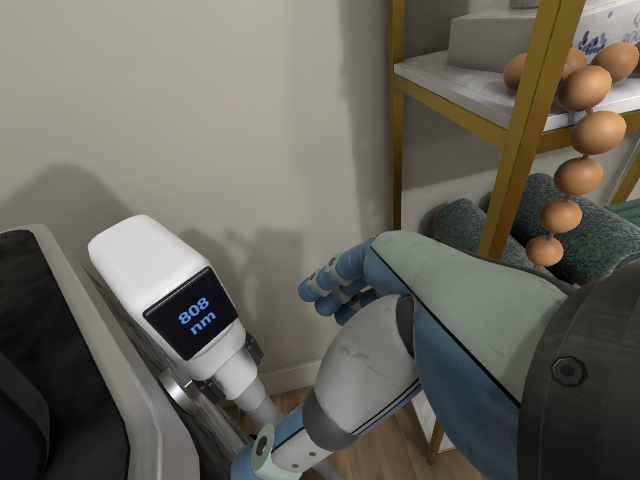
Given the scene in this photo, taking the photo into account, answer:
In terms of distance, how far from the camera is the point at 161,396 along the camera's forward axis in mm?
195

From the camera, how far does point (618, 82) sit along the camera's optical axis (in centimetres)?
25.6

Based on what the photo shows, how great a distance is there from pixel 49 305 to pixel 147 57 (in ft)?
1.222

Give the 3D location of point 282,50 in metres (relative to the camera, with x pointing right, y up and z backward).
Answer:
(-0.057, 0.289, -0.449)

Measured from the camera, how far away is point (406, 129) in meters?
0.561

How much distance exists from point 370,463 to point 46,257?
100.8 centimetres

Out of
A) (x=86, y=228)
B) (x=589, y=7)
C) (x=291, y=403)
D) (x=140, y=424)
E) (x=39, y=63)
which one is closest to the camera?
(x=140, y=424)

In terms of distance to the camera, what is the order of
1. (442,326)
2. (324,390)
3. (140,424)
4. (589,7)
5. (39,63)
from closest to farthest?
(442,326)
(324,390)
(140,424)
(589,7)
(39,63)

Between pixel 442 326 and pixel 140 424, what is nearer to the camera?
pixel 442 326

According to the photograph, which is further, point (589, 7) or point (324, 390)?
point (589, 7)

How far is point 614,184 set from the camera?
747mm

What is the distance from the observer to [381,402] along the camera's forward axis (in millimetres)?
74

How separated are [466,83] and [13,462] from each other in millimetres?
443

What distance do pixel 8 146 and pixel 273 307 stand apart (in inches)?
23.94

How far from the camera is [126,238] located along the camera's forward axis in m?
0.205

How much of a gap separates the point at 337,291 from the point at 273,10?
43.8cm

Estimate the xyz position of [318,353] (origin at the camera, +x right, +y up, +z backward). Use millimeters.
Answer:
(-5, -390, -1009)

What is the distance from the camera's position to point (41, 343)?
0.669 ft

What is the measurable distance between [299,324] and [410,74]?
0.710 m

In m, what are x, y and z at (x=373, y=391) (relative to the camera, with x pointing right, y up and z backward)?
(0.013, -0.038, -0.073)

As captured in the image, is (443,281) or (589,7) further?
(589,7)

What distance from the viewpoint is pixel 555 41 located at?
191mm

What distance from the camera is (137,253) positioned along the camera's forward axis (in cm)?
18.9
